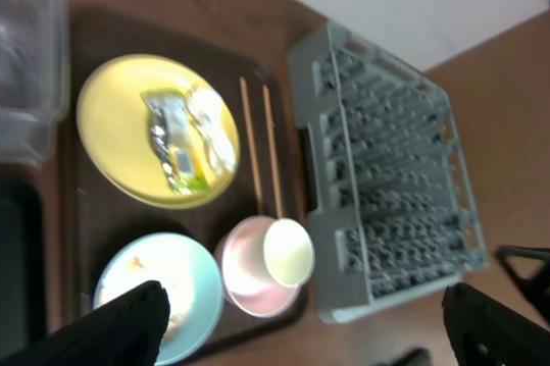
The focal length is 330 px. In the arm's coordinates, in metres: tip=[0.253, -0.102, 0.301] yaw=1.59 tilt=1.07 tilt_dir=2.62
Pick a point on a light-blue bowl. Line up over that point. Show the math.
Light-blue bowl: pixel (193, 333)
Going straight down, the gripper lands at: (72, 310)
Gap right in the picture ≈ 0.105 m
Gap up in the picture ≈ -0.019 m
Picture right, in the arm's axes = (cos(yaw), sin(yaw)) = (cos(1.59), sin(1.59)) = (-0.019, 1.000)
Picture up, in the arm's axes = (-sin(yaw), cos(yaw)) = (-1.000, -0.019)
Move = gap right × picture right + gap up × picture up = 0.105 × (-0.019, 1.000) + (-0.019) × (-1.000, -0.019) = (0.017, 0.105) m
New position = tip + move = (0.253, -0.102) + (0.017, 0.105) = (0.270, 0.003) m
Length of the move = √(0.017² + 0.105²) = 0.106 m
Lined up before the move (within 0.02 m)? 0.106 ≥ 0.02, so no
